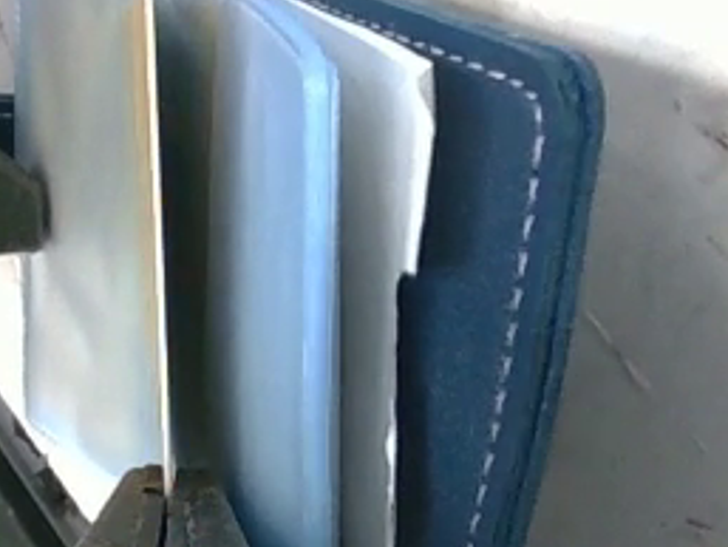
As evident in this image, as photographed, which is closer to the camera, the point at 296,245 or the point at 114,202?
the point at 296,245

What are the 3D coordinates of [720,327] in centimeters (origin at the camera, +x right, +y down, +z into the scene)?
(3.5, 0.5, 11.4)

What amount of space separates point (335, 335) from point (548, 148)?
30 millimetres

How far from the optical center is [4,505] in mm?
277

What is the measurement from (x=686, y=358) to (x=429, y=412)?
27 millimetres

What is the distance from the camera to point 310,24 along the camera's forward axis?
0.411 ft

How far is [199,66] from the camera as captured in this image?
0.465 feet

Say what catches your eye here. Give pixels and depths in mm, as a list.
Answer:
- card (145,199): 158 mm

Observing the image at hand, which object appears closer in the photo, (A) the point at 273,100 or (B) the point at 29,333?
(A) the point at 273,100

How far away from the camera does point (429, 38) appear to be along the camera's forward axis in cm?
11.6

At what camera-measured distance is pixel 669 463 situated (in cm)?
12.1

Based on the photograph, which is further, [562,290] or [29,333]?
[29,333]

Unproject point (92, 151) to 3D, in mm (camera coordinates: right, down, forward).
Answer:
(-44, -20, 177)

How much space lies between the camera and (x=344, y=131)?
11.9cm

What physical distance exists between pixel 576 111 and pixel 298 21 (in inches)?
1.37

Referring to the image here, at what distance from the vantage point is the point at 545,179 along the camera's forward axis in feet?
0.354

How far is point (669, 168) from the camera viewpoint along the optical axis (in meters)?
0.117

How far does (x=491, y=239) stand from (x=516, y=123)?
0.012 metres
